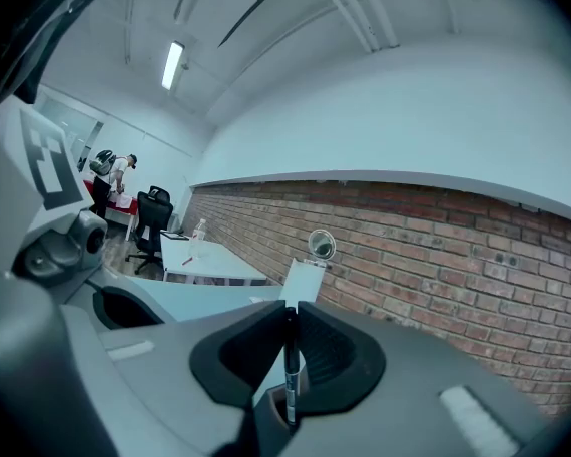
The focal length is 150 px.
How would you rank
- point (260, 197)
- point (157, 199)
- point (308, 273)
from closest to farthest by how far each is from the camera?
point (308, 273), point (260, 197), point (157, 199)

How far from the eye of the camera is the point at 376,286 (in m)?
0.531

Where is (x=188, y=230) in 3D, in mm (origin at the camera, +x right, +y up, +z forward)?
(-1765, -27, 2516)

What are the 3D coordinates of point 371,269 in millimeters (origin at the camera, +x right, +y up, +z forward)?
(354, -169, 565)

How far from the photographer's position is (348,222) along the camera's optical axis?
2.262 feet

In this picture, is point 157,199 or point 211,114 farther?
point 211,114

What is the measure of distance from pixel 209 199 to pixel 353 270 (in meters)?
2.152

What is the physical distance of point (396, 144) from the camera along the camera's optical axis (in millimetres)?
493

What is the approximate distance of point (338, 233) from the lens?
0.709 metres

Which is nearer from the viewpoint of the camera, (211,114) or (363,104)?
(363,104)

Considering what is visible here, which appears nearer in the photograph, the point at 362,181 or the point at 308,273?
the point at 308,273

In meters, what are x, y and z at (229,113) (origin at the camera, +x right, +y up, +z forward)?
(-1.211, 2.459, 2.707)

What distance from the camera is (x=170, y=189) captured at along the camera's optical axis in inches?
117.20

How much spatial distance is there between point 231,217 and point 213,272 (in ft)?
2.727

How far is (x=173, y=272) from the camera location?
535mm

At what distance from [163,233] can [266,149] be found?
3.415ft

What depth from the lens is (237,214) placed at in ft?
4.567

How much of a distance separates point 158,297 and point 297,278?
0.436 metres

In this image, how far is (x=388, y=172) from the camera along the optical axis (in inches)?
20.11

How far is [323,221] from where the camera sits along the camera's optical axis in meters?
0.781

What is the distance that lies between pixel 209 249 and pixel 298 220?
0.710m

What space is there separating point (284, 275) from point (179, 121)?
14.388 ft

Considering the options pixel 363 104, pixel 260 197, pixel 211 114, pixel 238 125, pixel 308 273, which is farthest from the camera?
pixel 211 114
